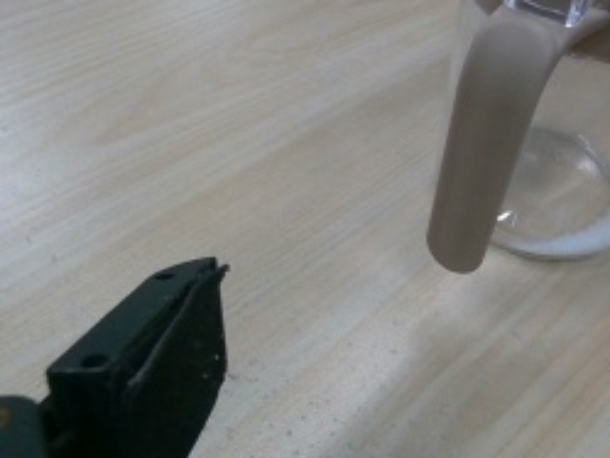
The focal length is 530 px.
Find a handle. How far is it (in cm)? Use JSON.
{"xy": [520, 42], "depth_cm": 10.7}
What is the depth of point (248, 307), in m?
0.166
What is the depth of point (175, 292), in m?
0.079
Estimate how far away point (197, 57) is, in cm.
25.4
